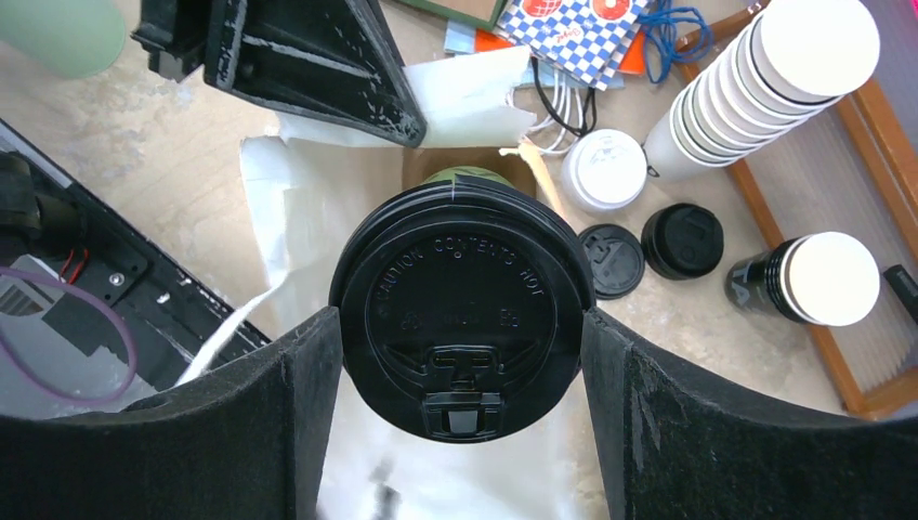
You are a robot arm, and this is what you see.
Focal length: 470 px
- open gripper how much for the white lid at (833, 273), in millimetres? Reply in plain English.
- Something like 88 mm.
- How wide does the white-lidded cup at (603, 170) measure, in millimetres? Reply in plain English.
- 93 mm
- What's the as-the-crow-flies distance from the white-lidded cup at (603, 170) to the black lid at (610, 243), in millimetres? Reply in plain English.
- The distance is about 83 mm.
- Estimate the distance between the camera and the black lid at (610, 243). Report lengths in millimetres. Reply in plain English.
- The camera is 543 mm from the black lid at (610, 243).
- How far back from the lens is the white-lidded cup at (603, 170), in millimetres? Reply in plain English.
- Roughly 521 mm from the viewpoint.
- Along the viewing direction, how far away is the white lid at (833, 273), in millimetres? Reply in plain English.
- Roughly 437 mm.
